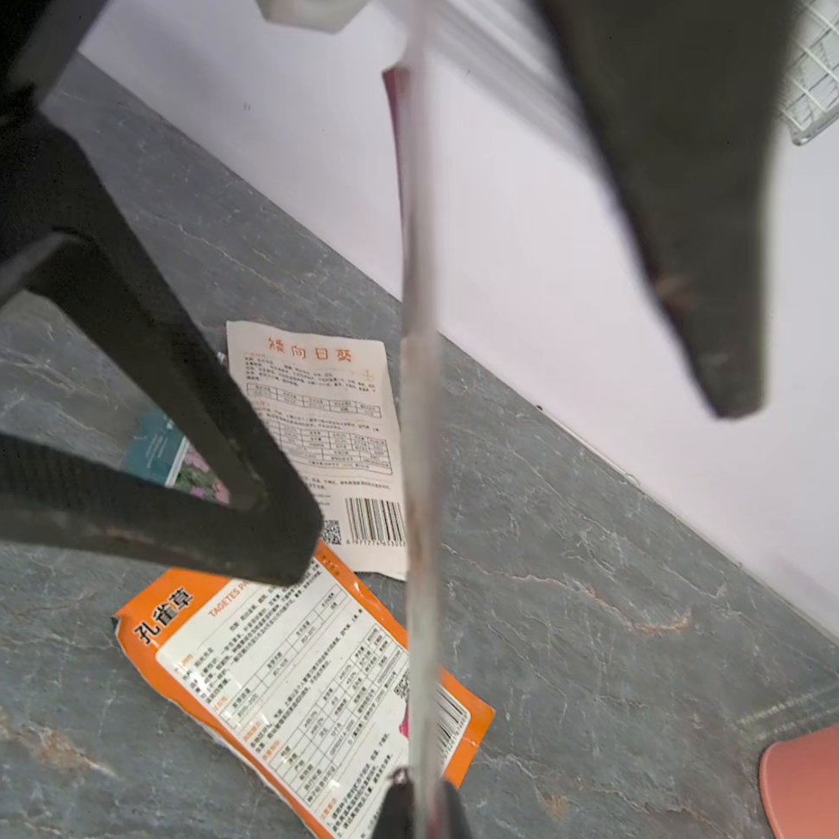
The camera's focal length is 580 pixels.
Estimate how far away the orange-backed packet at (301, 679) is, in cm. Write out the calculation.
Physical size ≈ 10.2 cm
Opposite edges: (233, 750), (378, 601)
Size in the image = √((378 − 233)² + (750 − 601)²) = 208 px
Distance = focal length × physical size ÷ size in the image = 580 × 10.2 ÷ 208 = 28.4 cm
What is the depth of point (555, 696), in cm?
35.7
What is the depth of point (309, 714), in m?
0.272
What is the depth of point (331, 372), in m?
0.411
